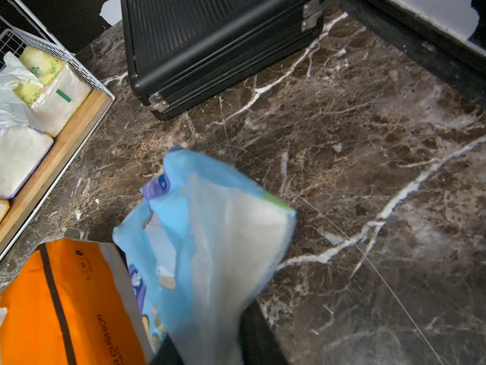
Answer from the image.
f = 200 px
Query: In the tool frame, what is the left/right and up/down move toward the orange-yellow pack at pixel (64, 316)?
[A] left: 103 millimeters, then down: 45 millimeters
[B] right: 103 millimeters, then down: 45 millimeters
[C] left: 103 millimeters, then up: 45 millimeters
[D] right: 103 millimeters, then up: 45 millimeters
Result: [A] left: 103 millimeters, then down: 45 millimeters
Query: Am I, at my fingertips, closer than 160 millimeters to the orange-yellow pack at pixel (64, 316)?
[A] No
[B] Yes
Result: [B] Yes
